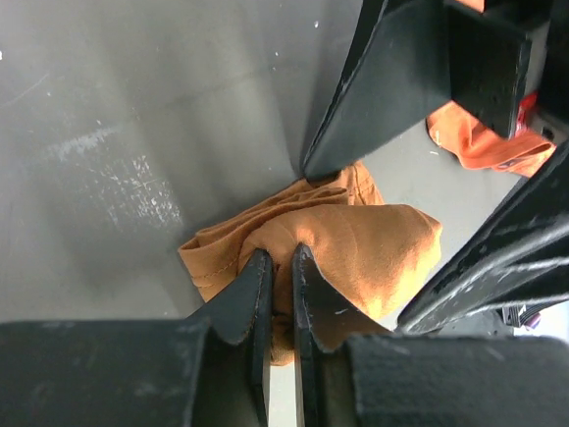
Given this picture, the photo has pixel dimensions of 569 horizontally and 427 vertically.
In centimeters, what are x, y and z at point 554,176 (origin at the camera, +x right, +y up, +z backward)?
(6.6, 0.9, -9.4)

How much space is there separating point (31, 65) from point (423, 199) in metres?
0.233

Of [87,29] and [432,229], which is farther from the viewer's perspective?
[432,229]

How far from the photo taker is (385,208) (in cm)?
16.2

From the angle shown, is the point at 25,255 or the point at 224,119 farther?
the point at 224,119

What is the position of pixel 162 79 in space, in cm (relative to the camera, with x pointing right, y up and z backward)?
(-4.3, 4.8, -13.4)

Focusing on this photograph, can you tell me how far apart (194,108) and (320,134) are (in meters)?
0.056

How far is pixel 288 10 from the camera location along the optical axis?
168 mm

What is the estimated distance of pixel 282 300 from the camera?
0.410 feet

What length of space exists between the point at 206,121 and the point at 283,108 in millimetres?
40

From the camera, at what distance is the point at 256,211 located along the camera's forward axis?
161 millimetres

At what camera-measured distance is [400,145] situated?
0.239 m

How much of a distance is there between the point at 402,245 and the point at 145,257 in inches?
3.87

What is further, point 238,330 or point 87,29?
point 87,29

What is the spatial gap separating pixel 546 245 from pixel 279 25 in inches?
5.20

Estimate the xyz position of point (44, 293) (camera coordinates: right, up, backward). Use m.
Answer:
(-0.075, -0.025, -0.118)

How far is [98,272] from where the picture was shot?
12.8 centimetres

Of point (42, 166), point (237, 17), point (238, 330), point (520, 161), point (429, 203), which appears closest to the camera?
point (238, 330)

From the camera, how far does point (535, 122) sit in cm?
15.0

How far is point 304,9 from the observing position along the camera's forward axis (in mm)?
173

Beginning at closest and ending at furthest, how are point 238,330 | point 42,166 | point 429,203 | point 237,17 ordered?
point 238,330, point 42,166, point 237,17, point 429,203

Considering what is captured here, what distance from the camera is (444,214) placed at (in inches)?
11.33
